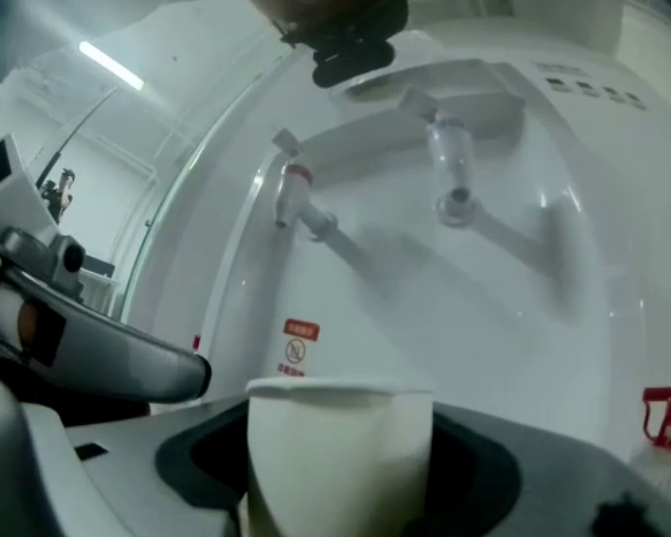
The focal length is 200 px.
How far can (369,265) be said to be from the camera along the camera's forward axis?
0.137m

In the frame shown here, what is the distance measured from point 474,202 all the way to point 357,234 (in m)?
0.084

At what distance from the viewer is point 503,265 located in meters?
0.096

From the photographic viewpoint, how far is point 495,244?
0.103m

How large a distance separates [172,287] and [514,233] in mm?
670

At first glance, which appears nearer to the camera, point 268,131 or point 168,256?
point 168,256

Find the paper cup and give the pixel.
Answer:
(334, 478)

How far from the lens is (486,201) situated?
115mm

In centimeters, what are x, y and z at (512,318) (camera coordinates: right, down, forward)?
(9.3, 2.3, 8.4)

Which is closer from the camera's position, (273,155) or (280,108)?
(273,155)

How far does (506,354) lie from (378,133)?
19.6 cm

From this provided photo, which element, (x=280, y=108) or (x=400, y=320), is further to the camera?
(x=280, y=108)

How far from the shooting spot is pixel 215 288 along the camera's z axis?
0.540ft

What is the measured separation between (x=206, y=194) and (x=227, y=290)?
23.05 inches

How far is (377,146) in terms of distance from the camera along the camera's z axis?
0.180 metres

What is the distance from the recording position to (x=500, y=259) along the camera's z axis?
3.87 inches

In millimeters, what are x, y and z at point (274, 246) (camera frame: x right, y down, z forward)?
(-58, -21, 191)

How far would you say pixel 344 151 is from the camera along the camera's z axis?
0.193 metres
